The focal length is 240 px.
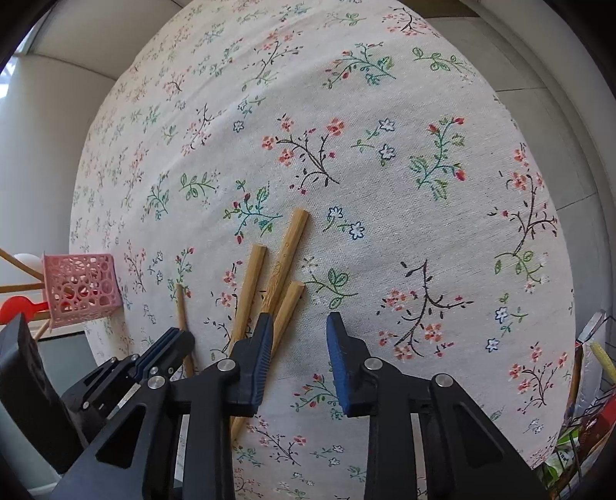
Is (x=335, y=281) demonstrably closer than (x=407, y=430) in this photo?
No

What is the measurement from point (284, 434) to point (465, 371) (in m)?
0.137

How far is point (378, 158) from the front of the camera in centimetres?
11.5

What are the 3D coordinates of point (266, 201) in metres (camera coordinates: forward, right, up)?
(0.142, -0.021, 0.036)

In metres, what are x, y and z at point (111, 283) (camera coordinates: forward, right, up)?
(0.215, -0.227, -0.028)

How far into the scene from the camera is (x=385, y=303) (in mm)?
118

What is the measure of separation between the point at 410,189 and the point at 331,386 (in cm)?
12.4

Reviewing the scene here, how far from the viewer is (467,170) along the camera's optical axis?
0.317 ft

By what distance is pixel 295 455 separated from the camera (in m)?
0.144

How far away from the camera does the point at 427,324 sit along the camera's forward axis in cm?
11.0

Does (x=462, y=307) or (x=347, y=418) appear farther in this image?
(x=347, y=418)

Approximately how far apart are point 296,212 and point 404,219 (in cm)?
6.0

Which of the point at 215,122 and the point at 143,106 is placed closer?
the point at 215,122

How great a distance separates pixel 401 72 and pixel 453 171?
73 mm

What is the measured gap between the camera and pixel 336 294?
0.422ft

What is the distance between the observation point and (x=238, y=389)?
0.071m

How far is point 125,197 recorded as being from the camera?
218 mm
